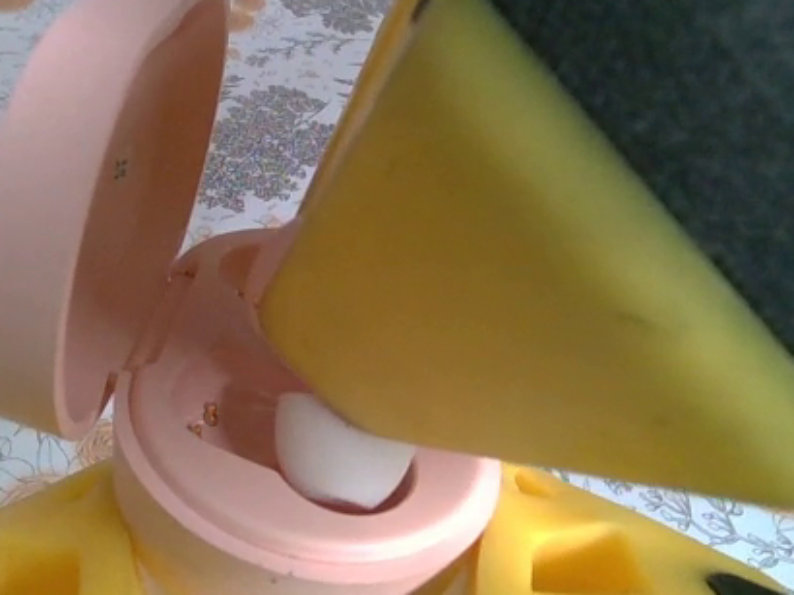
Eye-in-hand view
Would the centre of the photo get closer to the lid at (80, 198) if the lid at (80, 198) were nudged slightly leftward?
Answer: No.
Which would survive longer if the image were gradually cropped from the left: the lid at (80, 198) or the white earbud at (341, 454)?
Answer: The white earbud.
